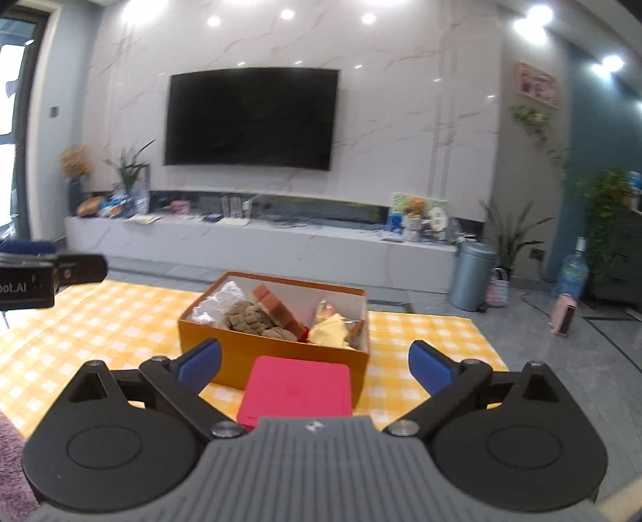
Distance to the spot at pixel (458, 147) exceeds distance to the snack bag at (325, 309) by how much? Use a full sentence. Depth-wise, the spot at pixel (458, 147) exceeds the snack bag at (325, 309) by 121 centimetres.
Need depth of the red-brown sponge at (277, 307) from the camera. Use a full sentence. From the lens, the red-brown sponge at (277, 307) is about 47 centimetres away.
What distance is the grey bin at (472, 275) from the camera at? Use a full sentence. Measured from the camera, the grey bin at (472, 275) is 163 centimetres away.
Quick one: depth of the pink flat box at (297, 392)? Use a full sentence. The pink flat box at (297, 392) is at a depth of 31 centimetres.
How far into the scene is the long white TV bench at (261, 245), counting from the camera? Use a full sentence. Relative to the camera, the long white TV bench at (261, 245) sits at a depth of 186 centimetres.
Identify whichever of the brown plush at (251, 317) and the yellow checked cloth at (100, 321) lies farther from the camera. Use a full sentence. Of the two, the brown plush at (251, 317) and the yellow checked cloth at (100, 321), the farther is the yellow checked cloth.
